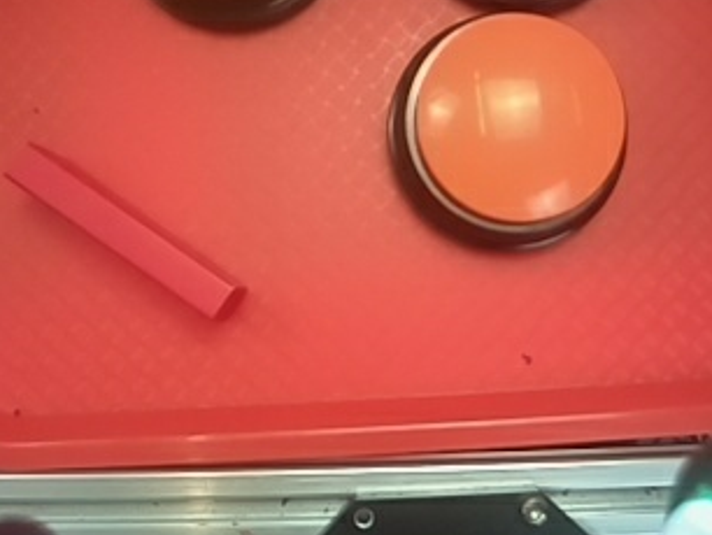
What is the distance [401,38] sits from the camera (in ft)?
1.02

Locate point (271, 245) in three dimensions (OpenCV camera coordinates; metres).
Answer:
(-0.034, -0.009, 0.307)

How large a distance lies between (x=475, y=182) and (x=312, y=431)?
11.1 centimetres

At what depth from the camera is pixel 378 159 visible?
1.011ft

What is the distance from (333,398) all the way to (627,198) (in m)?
0.14

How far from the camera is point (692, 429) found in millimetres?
284

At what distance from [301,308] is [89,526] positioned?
4.78 inches

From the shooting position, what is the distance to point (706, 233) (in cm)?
30.2

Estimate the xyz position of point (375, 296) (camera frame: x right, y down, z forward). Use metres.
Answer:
(0.008, 0.011, 0.304)

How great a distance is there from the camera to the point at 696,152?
304 mm

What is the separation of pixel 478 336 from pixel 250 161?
114 mm

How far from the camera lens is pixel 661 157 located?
305mm

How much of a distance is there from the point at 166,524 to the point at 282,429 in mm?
63

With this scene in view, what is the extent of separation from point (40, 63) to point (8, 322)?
0.10 metres

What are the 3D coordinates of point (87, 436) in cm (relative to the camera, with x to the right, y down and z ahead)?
(-10.3, 6.4, 29.3)

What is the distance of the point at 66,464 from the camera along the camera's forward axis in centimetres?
29.3

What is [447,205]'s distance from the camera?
0.938ft

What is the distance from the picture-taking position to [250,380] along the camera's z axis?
0.998ft
